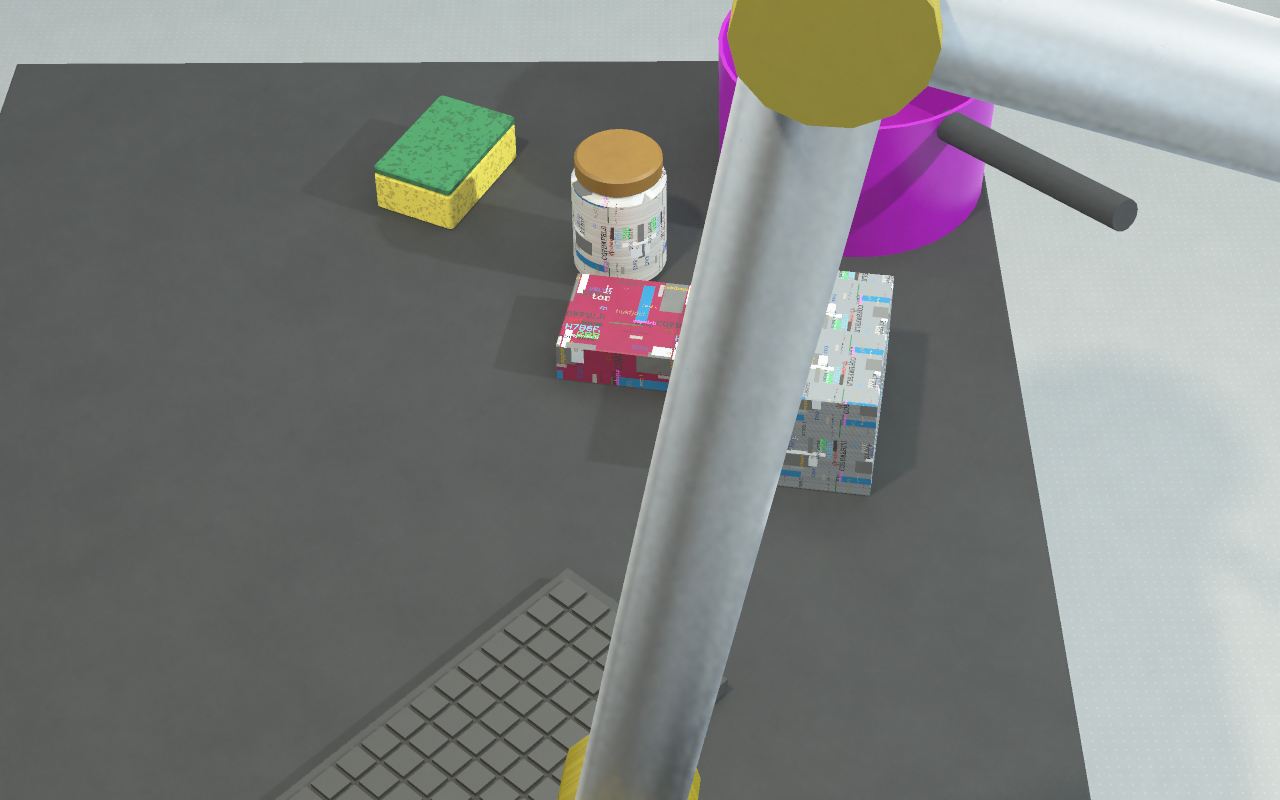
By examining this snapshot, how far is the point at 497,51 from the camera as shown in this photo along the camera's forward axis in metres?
3.179

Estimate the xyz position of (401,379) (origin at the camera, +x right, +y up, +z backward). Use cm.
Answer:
(-16.0, 1.4, -152.8)

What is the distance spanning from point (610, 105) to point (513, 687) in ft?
1.926

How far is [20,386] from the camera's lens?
1.526 metres

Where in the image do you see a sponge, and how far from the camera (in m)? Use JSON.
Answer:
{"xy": [445, 161], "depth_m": 1.638}

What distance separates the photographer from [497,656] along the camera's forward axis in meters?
1.331

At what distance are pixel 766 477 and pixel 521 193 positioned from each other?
78.2 centimetres

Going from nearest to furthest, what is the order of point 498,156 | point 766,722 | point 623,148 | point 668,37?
point 766,722 < point 623,148 < point 498,156 < point 668,37

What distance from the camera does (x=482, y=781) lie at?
49.84 inches

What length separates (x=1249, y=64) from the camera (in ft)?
2.506

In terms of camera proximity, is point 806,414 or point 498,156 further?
point 498,156

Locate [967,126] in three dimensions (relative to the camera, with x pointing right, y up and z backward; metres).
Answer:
(0.220, 0.184, -1.531)

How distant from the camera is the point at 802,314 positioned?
0.857m

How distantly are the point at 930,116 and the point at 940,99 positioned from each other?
0.059 feet

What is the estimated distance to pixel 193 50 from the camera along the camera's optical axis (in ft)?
10.456

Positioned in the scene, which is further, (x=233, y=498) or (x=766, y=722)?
(x=233, y=498)

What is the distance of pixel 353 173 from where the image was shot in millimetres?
1690

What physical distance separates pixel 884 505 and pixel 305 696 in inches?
15.04

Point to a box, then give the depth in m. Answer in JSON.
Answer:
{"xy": [621, 331], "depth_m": 1.515}
